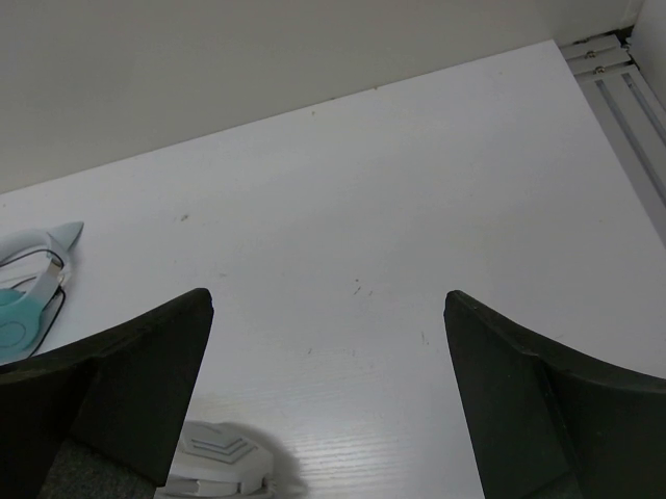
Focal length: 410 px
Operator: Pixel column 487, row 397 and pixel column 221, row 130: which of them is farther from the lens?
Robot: pixel column 221, row 130
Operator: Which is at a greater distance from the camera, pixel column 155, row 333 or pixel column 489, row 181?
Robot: pixel column 489, row 181
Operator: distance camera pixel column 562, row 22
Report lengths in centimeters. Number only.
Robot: 50.1
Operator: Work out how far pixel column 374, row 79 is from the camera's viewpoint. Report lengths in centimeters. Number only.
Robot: 55.4
